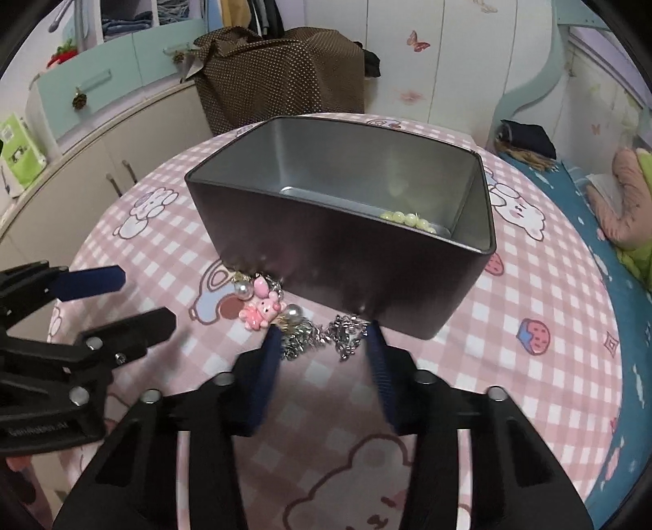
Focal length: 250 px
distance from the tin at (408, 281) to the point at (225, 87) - 96.4cm
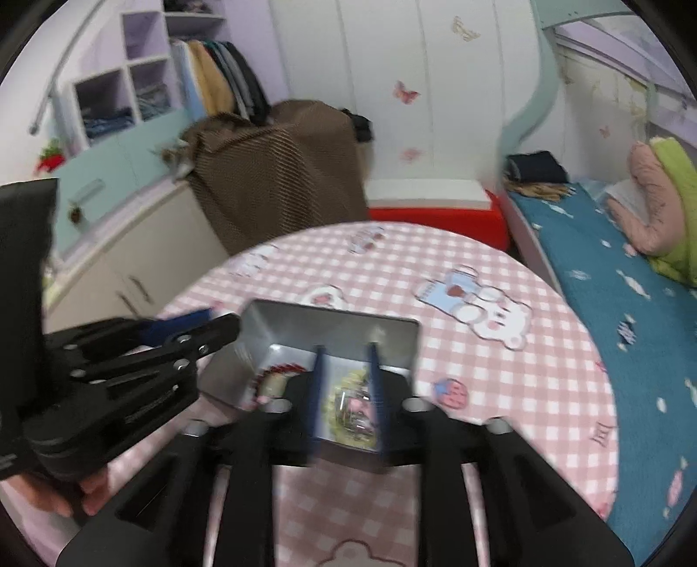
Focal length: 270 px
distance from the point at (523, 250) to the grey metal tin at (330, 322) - 108.5cm
